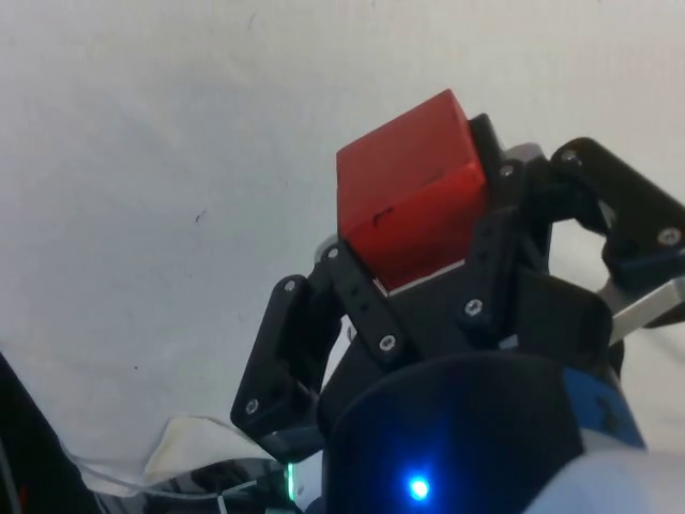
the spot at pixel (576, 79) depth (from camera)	47.9 cm.
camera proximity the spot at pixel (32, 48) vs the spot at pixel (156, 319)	The spot at pixel (32, 48).
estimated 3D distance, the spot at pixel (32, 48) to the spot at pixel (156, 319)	27.2 cm.
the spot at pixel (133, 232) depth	55.7 cm.
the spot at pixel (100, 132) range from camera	49.1 cm.
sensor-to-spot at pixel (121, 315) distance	62.5 cm.
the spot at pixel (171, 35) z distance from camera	44.4 cm.
